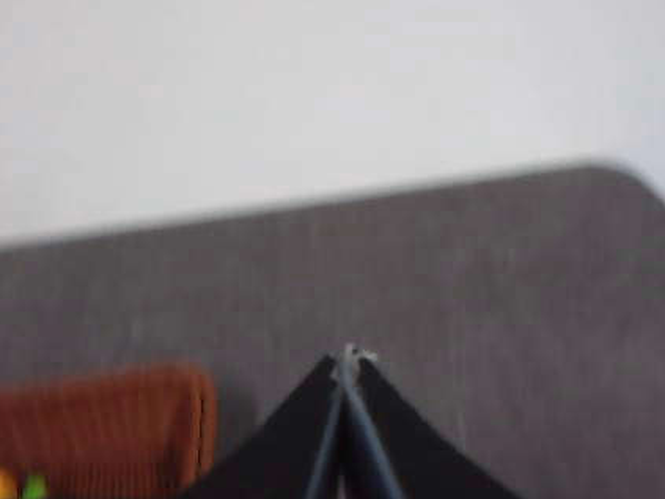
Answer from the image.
The image puts the basket located at (73, 433) at a depth of 19.6 in.
The basket located at (73, 433) and the spot at pixel (348, 296) are 10.5 in apart.
The spot at pixel (348, 296) sits 26.0 in from the camera.
From the spot at pixel (316, 277) to the spot at pixel (313, 422) it is 23.2 in.
Weighing the spot at pixel (313, 422) against the spot at pixel (316, 277) for camera distance, the nearer is the spot at pixel (313, 422).
Depth-wise, of the spot at pixel (175, 184) and the spot at pixel (3, 430), the nearer is the spot at pixel (3, 430).
Comparing the spot at pixel (429, 290) and the spot at pixel (7, 400), the smaller distance from the camera belongs to the spot at pixel (7, 400).
